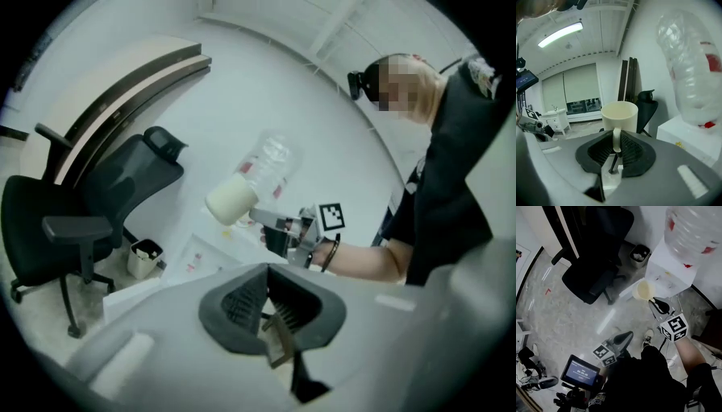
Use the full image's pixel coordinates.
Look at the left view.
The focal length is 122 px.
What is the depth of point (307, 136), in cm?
104.8
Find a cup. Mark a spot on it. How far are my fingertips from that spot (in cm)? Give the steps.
Where the fingertips would meet: at (270, 259), depth ≈ 11.0 cm
Cup: at (230, 199), depth ≈ 22.1 cm
Ahead = object depth - fingertip depth = 22.1 - 11.0 = 11.1 cm
Right of the fingertips ≈ -6.8 cm
Down from the fingertips ≈ -6.0 cm
Total distance = sqrt(ahead^2 + right^2 + down^2) = sqrt(11.1^2 + (-6.8)^2 + (-6.0)^2) = 14.3 cm
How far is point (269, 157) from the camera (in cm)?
54.6
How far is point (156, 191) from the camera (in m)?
0.525
